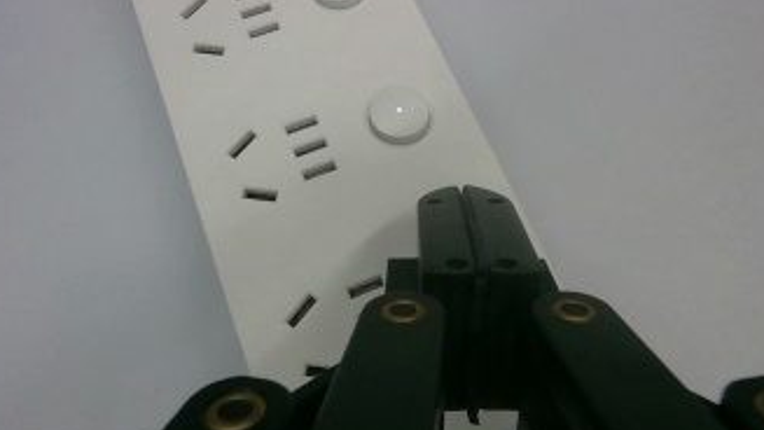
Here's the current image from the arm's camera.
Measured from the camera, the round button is 12 cm away.
